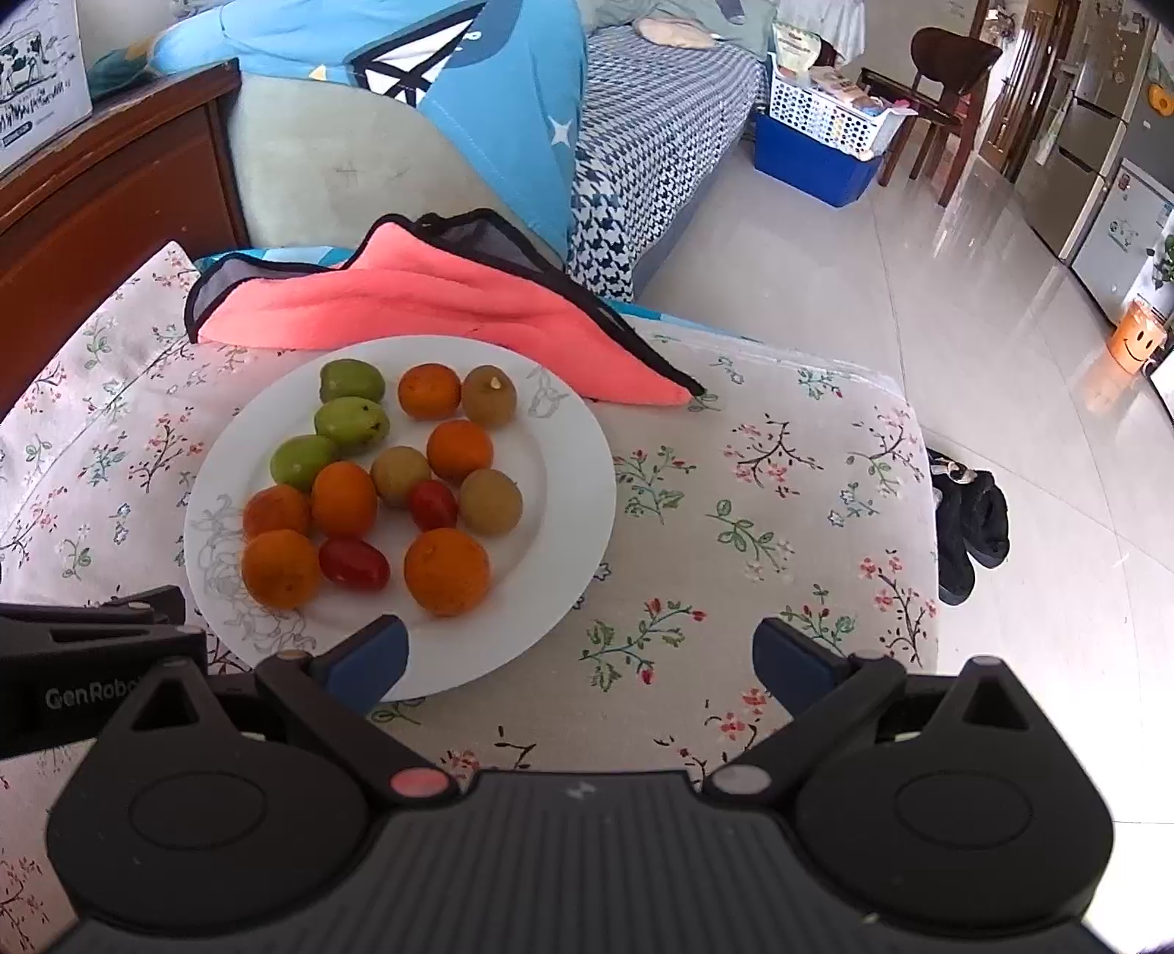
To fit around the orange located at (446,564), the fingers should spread 34 mm.
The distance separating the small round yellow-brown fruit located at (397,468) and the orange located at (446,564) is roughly 54 mm.
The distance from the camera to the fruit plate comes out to 258 mm.
